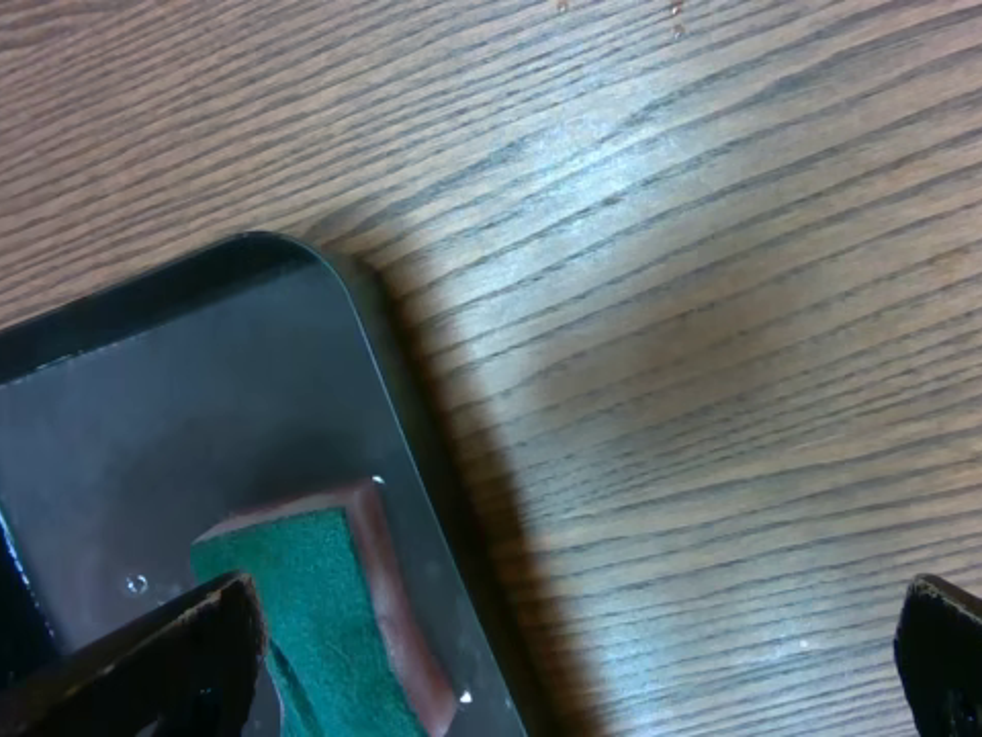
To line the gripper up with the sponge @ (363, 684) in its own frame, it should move 2.7 in left and 4.2 in down.
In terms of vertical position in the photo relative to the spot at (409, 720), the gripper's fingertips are further up.
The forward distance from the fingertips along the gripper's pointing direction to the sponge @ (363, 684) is 3.0 in.
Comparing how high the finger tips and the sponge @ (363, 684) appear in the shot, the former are higher.
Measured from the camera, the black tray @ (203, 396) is 8.8 in away.
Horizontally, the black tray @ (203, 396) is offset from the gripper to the left.
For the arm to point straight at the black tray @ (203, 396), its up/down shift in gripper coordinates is 1.2 in down.
